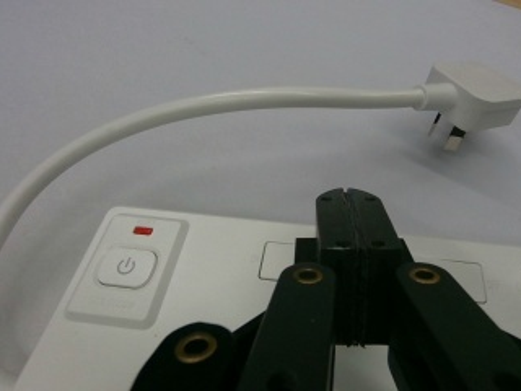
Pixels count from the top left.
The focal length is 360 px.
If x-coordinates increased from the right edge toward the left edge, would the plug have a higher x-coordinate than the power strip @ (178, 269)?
no

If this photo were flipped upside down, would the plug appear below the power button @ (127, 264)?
yes

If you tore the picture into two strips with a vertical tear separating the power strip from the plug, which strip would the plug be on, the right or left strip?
right

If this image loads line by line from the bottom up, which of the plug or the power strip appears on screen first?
the power strip

